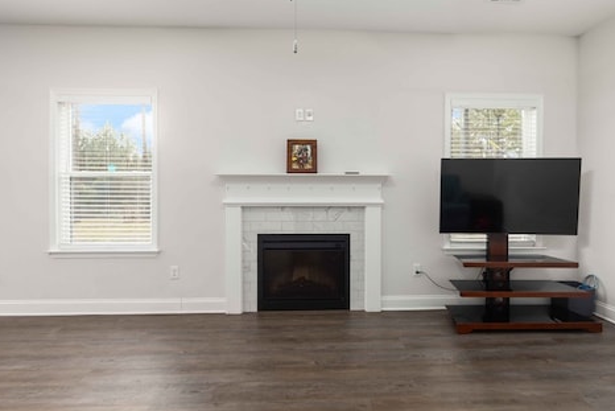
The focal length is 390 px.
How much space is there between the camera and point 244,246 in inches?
154

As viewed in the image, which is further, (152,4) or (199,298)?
(199,298)

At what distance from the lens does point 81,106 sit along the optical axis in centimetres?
388

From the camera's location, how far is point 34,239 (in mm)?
3889

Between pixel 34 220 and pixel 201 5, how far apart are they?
257 cm

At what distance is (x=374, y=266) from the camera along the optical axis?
12.7 ft

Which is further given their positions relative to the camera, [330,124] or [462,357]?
[330,124]

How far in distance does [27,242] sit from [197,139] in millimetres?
1892

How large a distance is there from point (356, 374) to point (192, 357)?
1.21 m

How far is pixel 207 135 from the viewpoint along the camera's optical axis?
3.86m

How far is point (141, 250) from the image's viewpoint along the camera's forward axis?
3.90m

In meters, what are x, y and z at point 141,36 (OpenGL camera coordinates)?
(-1.60, 1.65, -3.80)

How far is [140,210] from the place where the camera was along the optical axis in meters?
3.94

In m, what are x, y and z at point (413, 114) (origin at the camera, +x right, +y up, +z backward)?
(1.07, 0.92, -3.84)

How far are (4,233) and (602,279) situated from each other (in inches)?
224

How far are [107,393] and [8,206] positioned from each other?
95.9 inches

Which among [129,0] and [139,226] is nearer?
[129,0]

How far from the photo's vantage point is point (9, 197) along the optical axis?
3864 mm

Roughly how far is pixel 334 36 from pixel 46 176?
3.11m

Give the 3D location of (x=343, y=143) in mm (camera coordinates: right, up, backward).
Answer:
(369, 626, -3877)

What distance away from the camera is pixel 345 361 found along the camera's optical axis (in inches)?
110
